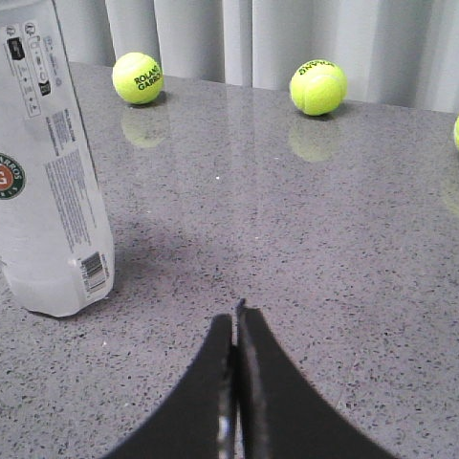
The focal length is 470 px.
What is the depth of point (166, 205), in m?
0.44
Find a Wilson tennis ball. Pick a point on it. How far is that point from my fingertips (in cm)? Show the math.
Where the fingertips would meet: pixel (241, 347), depth ≈ 11.7 cm
Wilson tennis ball: pixel (318, 85), depth ≈ 56.4 cm
Forward = object depth - fingertip depth = 56.4 - 11.7 = 44.7 cm
Right of the fingertips ≈ 10.4 cm
Down from the fingertips ≈ -19.1 cm
Straight-line distance = √(forward² + right² + down²) = √(44.7² + 10.4² + (-19.1)²) = 49.7 cm
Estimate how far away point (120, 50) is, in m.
0.80
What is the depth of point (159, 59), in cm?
78.3
